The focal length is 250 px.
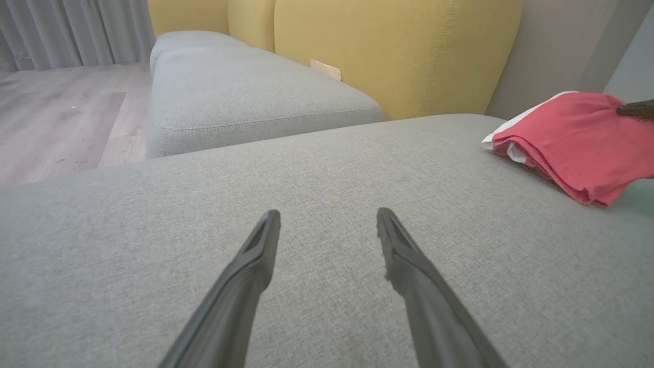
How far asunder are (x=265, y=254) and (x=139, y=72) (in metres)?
3.116

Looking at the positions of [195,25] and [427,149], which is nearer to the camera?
[427,149]

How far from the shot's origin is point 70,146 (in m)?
1.056

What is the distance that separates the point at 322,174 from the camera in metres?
0.246

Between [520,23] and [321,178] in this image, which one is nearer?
[321,178]

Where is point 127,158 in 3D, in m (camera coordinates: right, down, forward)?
(-0.820, -0.150, 1.001)

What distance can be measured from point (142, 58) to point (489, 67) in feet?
11.677

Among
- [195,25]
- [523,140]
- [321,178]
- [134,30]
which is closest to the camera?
[321,178]

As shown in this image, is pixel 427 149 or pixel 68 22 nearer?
pixel 427 149

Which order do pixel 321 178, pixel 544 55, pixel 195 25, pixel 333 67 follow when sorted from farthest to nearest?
pixel 195 25 > pixel 333 67 > pixel 544 55 > pixel 321 178

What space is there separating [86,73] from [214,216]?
125.25 inches

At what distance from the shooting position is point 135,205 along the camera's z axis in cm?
19.6

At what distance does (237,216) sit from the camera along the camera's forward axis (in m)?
0.189

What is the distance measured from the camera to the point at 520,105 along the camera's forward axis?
0.684 metres

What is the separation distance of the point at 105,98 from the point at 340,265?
2.220 meters

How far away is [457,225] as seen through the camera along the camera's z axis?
7.76 inches

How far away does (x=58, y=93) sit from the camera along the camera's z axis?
5.574 feet

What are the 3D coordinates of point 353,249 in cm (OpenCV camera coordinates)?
(1.8, 3.7, 16.9)

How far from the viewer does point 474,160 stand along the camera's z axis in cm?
29.8

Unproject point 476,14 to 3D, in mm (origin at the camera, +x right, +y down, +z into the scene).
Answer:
(330, -399, 531)

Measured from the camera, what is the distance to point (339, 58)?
86.5cm

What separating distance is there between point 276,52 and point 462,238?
1.511 metres
